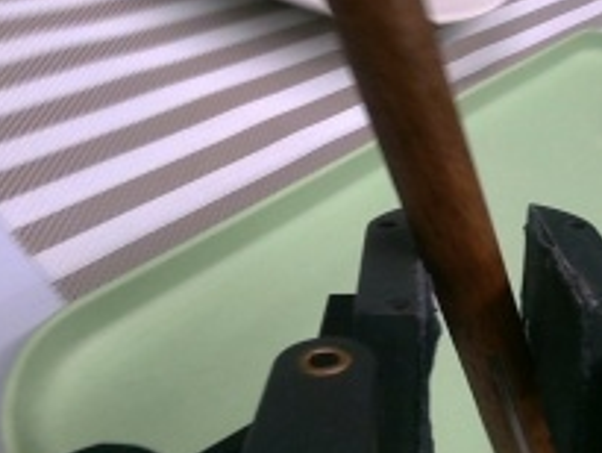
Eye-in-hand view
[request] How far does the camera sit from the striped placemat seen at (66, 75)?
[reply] 260 mm
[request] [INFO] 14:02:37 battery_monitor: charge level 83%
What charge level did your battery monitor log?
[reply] The battery monitor logged a charge level of 83%.
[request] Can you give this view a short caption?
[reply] Gripper and brown stick over a tray
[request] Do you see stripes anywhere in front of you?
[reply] Yes, on the mat.
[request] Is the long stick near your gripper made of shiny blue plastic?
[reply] No, it's brown and looks wooden.
